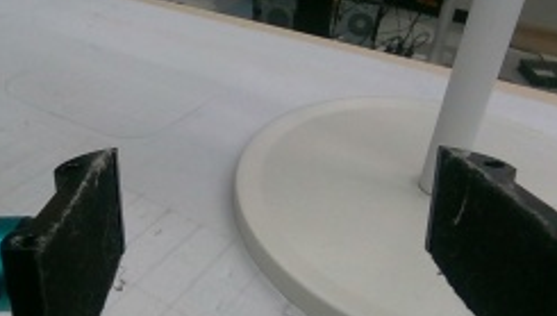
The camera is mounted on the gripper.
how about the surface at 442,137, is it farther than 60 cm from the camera no
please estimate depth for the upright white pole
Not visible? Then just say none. The camera is 21.2 cm from the upright white pole.
